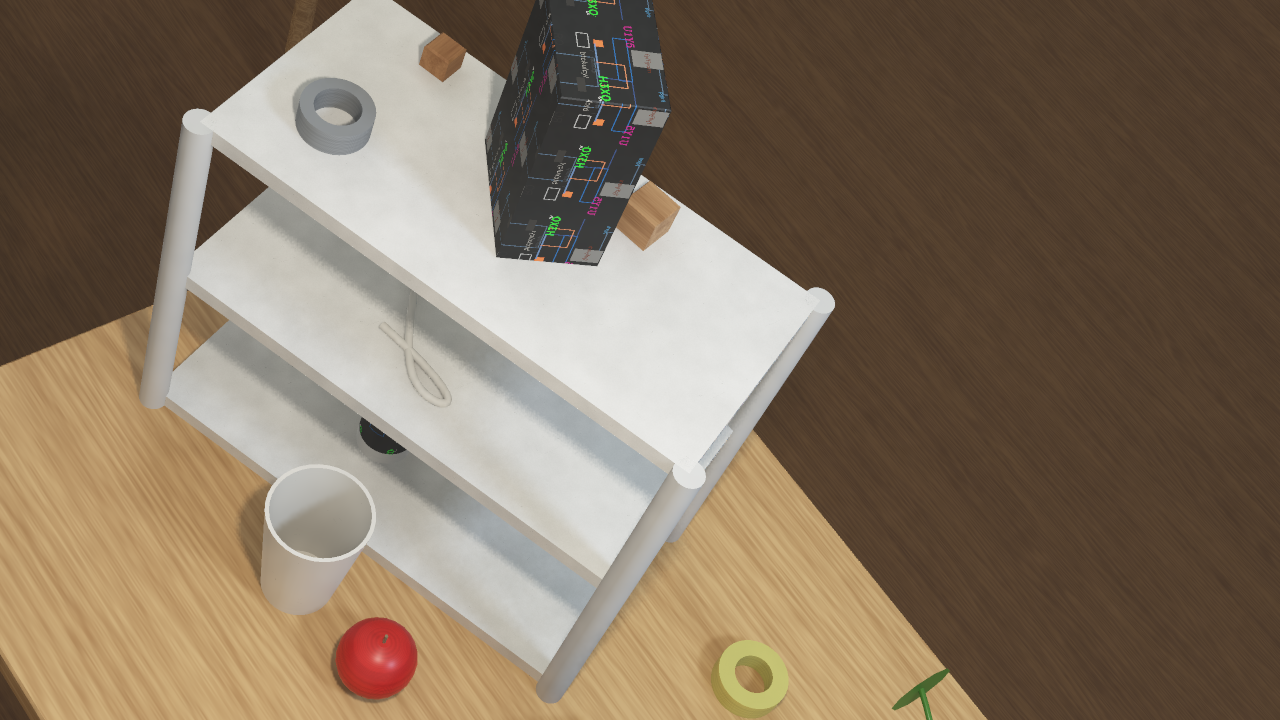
What's the camera depth reading for the surface at column 1009, row 269?
[A] 2.8 m [B] 6.0 m
Answer: A
What's the camera depth reading for the cube at column 647, row 215?
[A] 1.8 m [B] 1.2 m [C] 2.6 m
Answer: B
What's the camera depth reading for the surface at column 289, row 544?
[A] 2.1 m [B] 1.4 m
Answer: B
What's the camera depth reading for the surface at column 365, row 637?
[A] 0.7 m [B] 4.4 m [C] 1.3 m [D] 2.4 m
Answer: C
What's the camera depth reading for the box at column 574, row 128?
[A] 0.5 m [B] 0.2 m [C] 2.3 m [D] 1.1 m
Answer: D
What's the camera depth reading for the surface at column 120, row 591?
[A] 2.9 m [B] 0.6 m [C] 1.3 m [D] 6.4 m
Answer: C
For the log: distance between the surface at column 365, row 637 and the box at column 574, row 128 (m)? A rough figure will do.
Answer: 0.4 m
